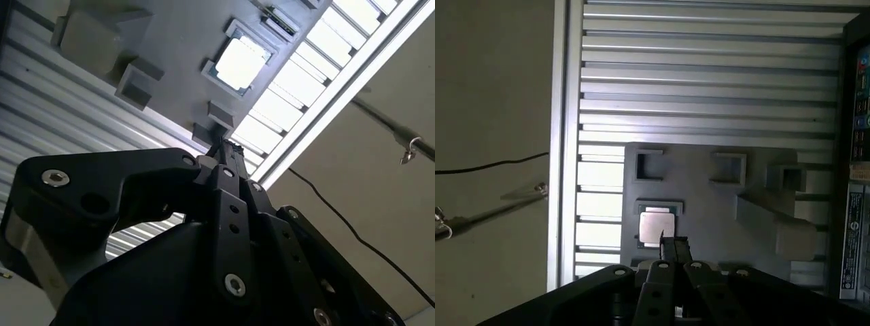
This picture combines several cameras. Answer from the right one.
Query: which one is more distant the spot at (x=490, y=83) or the fixture plate at pixel (x=707, y=210)
Answer in a sentence.
Result: That's the spot at (x=490, y=83).
Query: What's the camera depth reading for the slatted table at pixel (x=707, y=82) in millimeters? Answer in a sentence.
Result: I'd estimate 339 millimetres.
Query: Can you tell how much farther the camera is from the spot at (x=500, y=269) than from the spot at (x=573, y=20) in millimeters? Answer in a sentence.
Result: The gap is 864 millimetres.
Query: Between the spot at (x=772, y=106) and the spot at (x=479, y=260), which is nearer the lens? Tell me briefly.
Result: Should be the spot at (x=772, y=106).
Query: Depth estimate for the spot at (x=809, y=172), please. (Unit: millimeters) Answer in a sentence.
Result: It's about 340 millimetres away.
Query: camera to the cpu at pixel (x=657, y=228) distance pls
(Unit: millimeters) Answer in a sentence.
Result: It's about 325 millimetres away.
